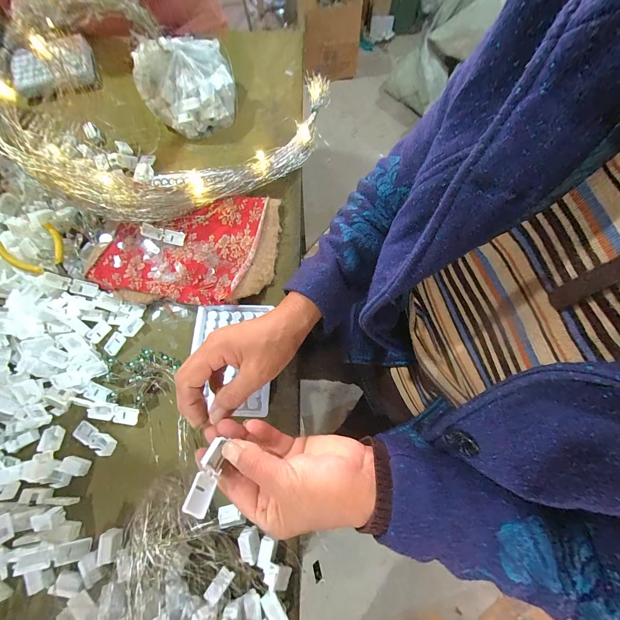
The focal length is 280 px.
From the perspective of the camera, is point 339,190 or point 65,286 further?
point 339,190

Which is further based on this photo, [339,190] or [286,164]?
[339,190]

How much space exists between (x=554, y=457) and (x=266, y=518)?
0.201 meters

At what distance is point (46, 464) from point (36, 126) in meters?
0.480

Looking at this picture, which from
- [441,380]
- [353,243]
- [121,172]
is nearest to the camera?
[441,380]

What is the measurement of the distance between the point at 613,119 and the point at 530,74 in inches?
1.64

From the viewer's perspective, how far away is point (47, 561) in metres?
0.265

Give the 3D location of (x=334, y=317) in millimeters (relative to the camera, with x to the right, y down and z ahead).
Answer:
(26, 8, 301)

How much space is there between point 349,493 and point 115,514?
0.886ft

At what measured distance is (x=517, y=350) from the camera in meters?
0.208

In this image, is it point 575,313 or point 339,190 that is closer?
point 575,313

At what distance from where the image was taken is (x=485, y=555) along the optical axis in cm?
19.7

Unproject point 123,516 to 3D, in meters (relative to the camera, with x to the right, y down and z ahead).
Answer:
(-0.198, 0.219, 0.295)

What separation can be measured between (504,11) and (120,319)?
1.465ft

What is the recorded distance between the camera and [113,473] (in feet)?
1.017

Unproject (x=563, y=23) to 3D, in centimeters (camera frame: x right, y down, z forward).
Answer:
(11.3, -12.7, 12.3)

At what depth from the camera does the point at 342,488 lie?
19.9cm

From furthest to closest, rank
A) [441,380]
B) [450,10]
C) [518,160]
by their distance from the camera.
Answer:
1. [450,10]
2. [441,380]
3. [518,160]

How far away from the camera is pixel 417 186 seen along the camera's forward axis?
22.7cm

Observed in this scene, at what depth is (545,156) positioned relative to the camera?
0.445ft

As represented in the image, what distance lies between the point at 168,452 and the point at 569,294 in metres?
0.391

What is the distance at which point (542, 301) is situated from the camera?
0.633 feet

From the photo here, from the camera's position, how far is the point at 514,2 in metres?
0.156
